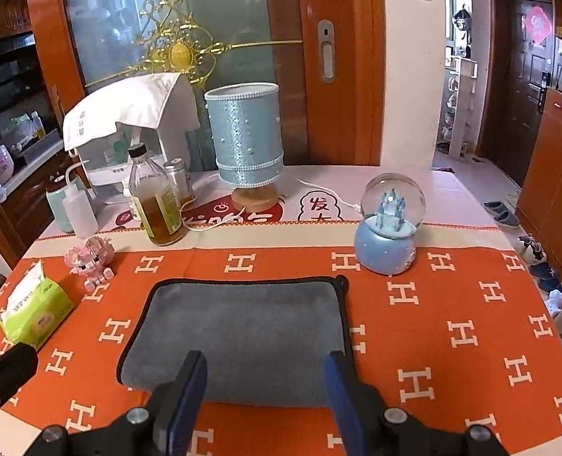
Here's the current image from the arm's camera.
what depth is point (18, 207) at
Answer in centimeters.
Around 113.3 centimeters.
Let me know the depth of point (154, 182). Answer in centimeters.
Maybe 47.7 centimeters.
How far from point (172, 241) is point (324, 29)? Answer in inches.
~23.0 inches
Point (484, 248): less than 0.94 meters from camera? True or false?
True.
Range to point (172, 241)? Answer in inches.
Point (172, 241) sits about 21.4 inches away.
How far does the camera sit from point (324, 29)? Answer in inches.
I'd say 23.2 inches.
